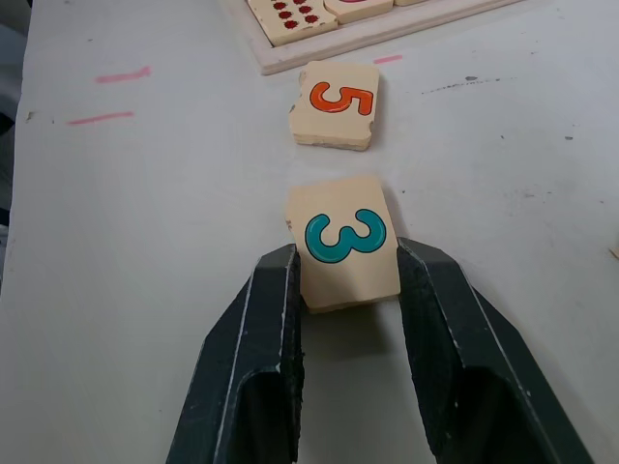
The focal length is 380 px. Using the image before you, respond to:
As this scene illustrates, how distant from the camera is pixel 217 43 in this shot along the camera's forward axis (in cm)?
15.0

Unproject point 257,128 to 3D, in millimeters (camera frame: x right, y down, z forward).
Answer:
(-18, -34, 128)

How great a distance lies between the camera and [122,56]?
0.149 meters

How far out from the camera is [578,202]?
4.36 inches

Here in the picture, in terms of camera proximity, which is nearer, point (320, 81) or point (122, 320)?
point (122, 320)

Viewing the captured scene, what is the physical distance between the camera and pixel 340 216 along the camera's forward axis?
0.340 ft

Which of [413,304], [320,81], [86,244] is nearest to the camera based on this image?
[413,304]

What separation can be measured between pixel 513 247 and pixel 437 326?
0.050 metres

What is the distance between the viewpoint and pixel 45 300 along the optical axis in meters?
0.101

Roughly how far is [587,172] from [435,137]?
0.154 ft

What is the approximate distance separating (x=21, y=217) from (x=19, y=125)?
0.041 m

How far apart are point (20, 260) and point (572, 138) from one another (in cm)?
17.3

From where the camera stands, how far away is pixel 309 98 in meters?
0.128

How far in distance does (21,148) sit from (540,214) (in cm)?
16.7

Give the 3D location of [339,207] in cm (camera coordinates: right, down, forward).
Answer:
(0.8, -0.6, 10.5)

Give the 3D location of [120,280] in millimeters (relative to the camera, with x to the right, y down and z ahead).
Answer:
(-52, 14, 103)

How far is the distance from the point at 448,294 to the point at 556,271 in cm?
4.9

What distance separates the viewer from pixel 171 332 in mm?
96

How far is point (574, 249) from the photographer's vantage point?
10.3 cm

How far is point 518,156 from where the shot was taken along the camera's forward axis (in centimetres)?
11.9

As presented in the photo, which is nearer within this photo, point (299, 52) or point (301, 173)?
point (301, 173)

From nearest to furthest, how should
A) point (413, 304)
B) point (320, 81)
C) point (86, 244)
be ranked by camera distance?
1. point (413, 304)
2. point (86, 244)
3. point (320, 81)

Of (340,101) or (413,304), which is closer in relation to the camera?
(413,304)
